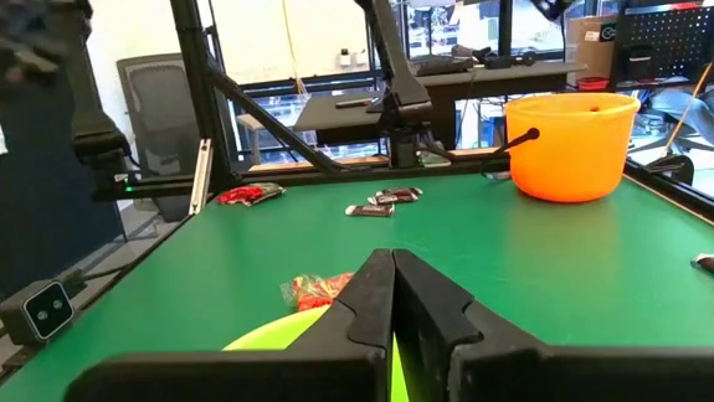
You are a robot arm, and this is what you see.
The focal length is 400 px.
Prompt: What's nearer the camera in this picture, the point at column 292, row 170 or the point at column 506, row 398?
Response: the point at column 506, row 398

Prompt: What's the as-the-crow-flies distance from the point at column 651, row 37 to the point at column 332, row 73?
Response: 208.0 centimeters

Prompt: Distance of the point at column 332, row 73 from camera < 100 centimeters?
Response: no

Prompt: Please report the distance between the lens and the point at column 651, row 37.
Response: 206.0 centimeters

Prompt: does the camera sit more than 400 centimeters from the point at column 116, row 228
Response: no

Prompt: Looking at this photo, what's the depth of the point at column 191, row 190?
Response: 78.3 centimeters

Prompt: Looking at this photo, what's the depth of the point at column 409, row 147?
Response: 74.8 centimeters

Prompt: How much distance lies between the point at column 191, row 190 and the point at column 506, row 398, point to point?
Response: 81.3 centimeters

